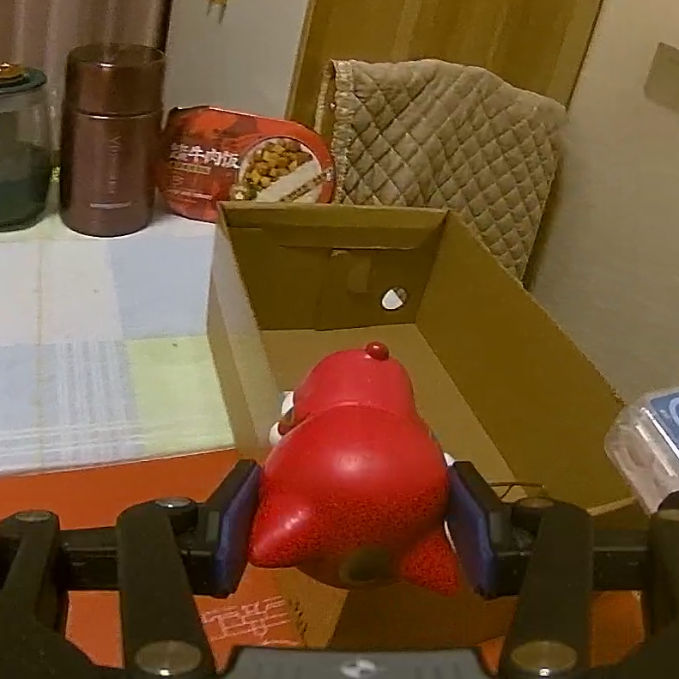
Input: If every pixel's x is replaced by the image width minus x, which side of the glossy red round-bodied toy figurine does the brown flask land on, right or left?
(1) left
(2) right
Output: (2)
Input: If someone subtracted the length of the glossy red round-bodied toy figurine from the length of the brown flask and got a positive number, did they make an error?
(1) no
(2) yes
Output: (1)
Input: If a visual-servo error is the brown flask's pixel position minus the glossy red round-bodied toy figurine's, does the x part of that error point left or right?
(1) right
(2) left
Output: (2)
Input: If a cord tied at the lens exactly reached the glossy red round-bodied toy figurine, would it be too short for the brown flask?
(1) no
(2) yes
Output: (2)
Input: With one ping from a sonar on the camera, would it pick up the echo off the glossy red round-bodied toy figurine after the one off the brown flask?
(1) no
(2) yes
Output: (1)
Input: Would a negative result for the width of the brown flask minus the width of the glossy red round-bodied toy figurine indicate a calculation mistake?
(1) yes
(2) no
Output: (1)
